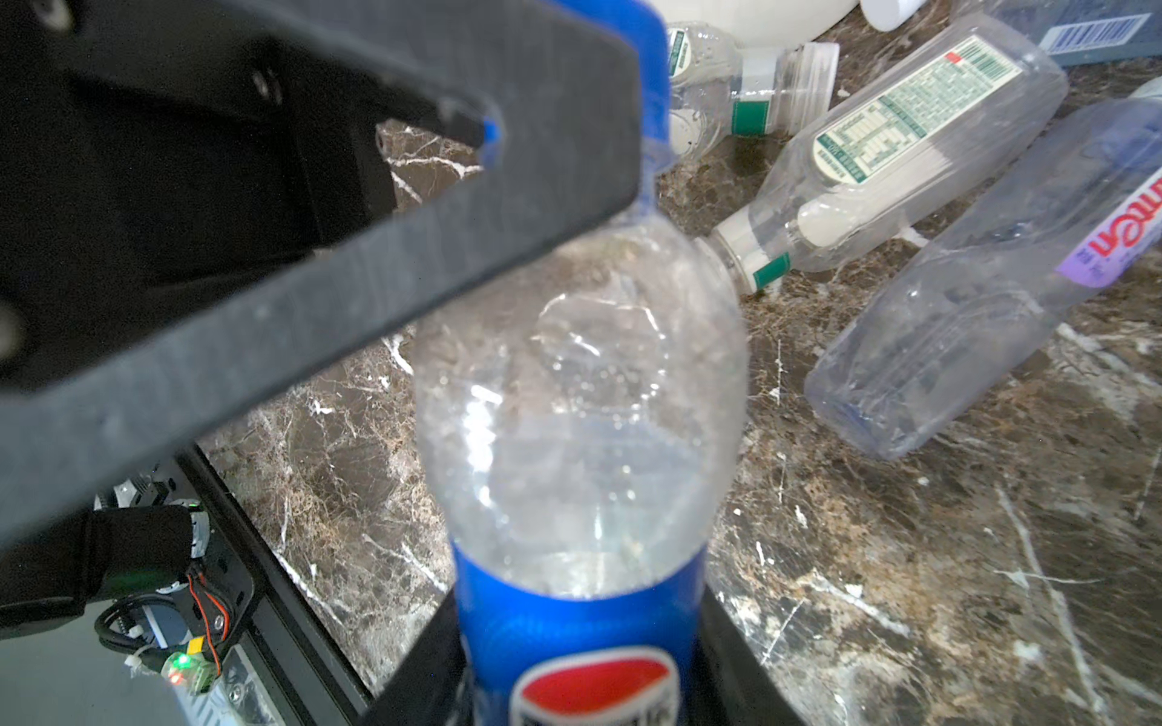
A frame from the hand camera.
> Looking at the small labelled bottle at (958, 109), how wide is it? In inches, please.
2.5 inches.
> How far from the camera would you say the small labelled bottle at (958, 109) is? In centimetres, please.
16.8 centimetres.
